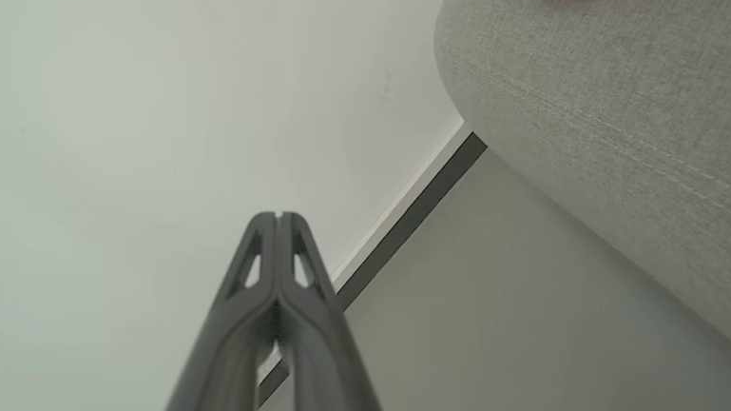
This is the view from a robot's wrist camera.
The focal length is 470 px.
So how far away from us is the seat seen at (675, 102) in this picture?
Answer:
Somewhere near 22.5 cm.
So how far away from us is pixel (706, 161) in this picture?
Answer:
Somewhere near 21.5 cm.
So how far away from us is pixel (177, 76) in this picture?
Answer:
Somewhere near 57.0 cm.
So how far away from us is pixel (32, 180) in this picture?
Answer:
Somewhere near 59.3 cm.
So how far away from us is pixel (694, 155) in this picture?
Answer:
Somewhere near 22.1 cm.
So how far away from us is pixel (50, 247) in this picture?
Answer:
Somewhere near 65.6 cm.
